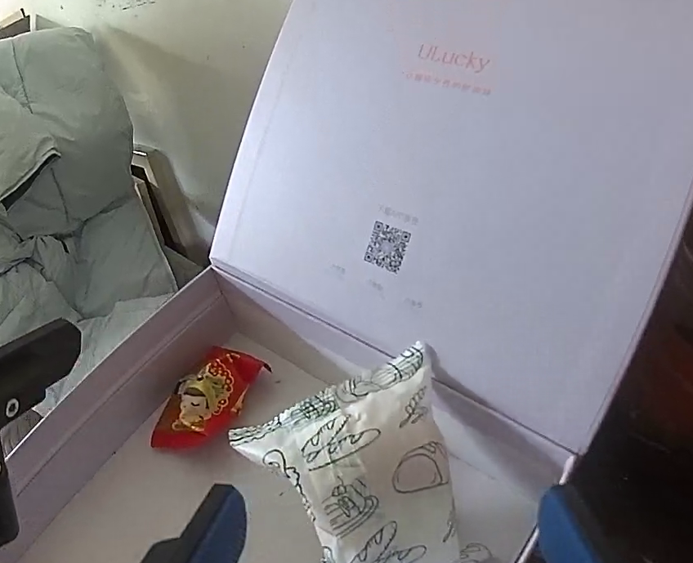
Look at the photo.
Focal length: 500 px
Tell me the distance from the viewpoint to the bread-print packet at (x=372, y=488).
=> 17.7 cm
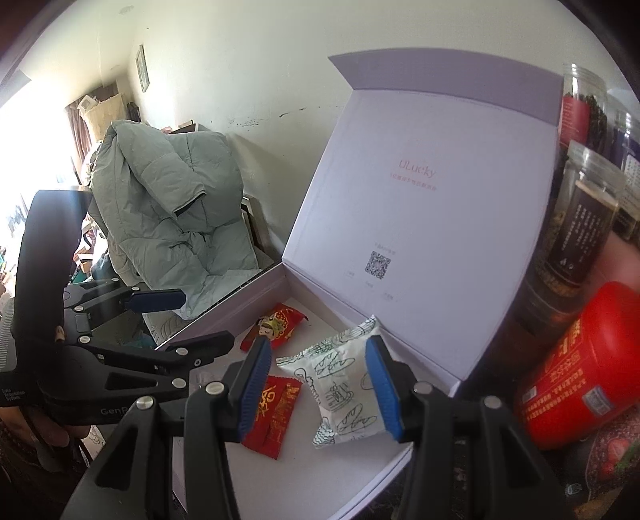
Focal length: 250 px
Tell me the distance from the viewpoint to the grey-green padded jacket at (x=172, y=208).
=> 55.9 cm
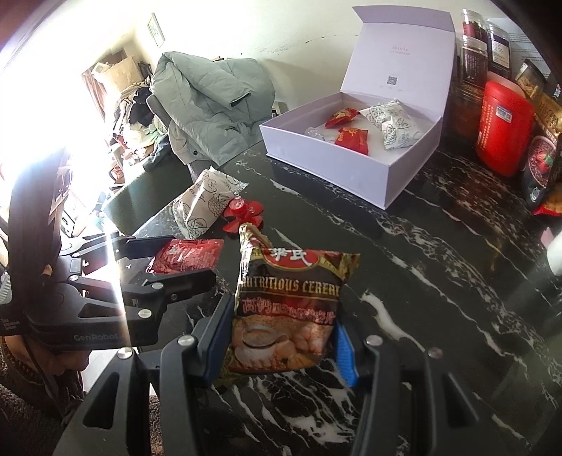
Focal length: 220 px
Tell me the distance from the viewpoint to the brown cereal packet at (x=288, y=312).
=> 9.8 cm
